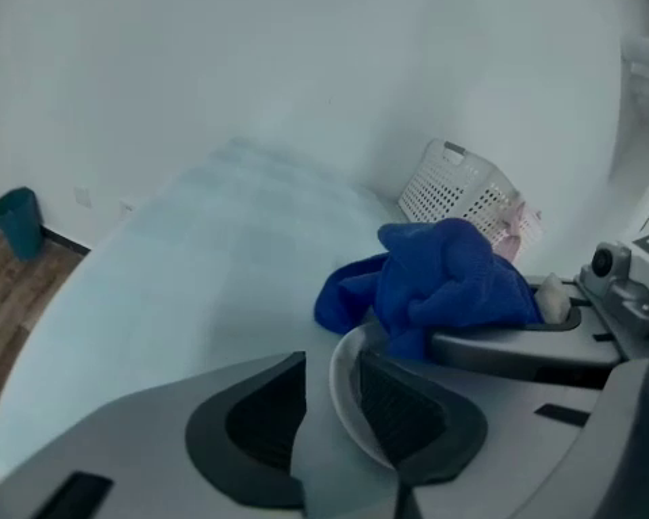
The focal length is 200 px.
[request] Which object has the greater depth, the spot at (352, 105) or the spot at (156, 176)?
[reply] The spot at (156, 176)
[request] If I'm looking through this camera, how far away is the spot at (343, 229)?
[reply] Approximately 11.1 in
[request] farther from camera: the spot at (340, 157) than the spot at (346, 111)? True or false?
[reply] True
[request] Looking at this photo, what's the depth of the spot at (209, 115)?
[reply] Approximately 15.2 in
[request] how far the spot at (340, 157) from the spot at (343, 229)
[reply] Approximately 11.4 in
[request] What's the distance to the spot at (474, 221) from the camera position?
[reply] Approximately 14.1 in
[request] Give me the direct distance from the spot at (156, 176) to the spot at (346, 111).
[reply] Approximately 21.3 in
